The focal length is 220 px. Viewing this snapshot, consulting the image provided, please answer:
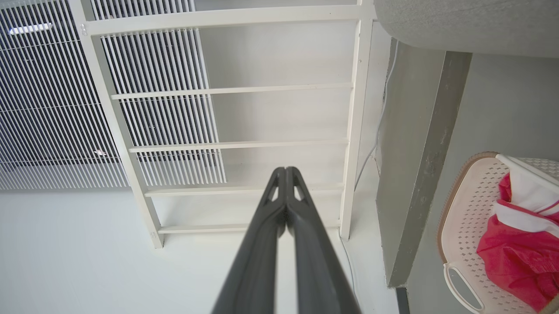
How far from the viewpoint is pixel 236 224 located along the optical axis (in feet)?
3.16

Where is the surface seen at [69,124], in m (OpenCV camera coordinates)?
(-0.871, -0.131, 0.850)

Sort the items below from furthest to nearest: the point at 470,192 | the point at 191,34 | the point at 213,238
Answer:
1. the point at 213,238
2. the point at 191,34
3. the point at 470,192

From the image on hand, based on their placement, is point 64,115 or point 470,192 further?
point 64,115

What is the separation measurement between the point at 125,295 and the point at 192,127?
0.77 meters

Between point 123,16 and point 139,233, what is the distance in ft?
2.84

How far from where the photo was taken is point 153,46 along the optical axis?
689mm

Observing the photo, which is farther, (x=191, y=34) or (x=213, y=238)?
(x=213, y=238)

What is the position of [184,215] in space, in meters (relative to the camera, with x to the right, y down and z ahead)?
(-0.438, 0.276, 0.984)

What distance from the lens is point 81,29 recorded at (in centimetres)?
59.7

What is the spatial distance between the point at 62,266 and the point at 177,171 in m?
0.70

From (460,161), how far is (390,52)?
17.06 inches

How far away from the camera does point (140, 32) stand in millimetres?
630

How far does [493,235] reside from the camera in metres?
0.39

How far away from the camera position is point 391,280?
89.6cm

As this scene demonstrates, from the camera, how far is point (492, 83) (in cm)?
45.0

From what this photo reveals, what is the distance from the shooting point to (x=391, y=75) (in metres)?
0.73
